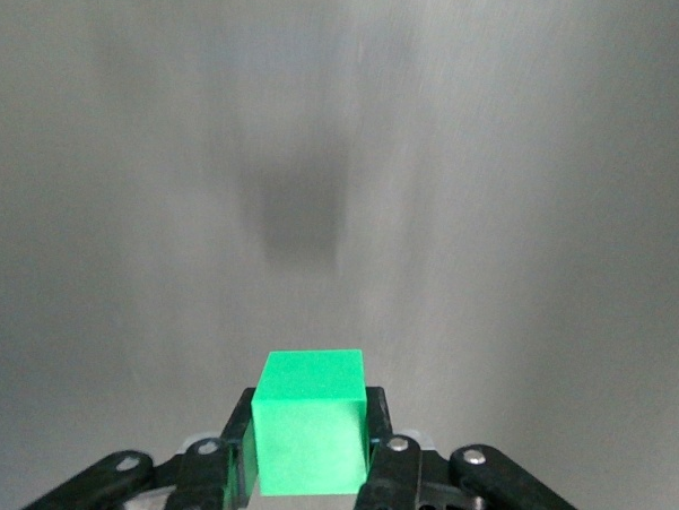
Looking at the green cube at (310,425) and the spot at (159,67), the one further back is the spot at (159,67).
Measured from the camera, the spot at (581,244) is 22.4 cm away.
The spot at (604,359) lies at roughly 24.2 cm from the camera.
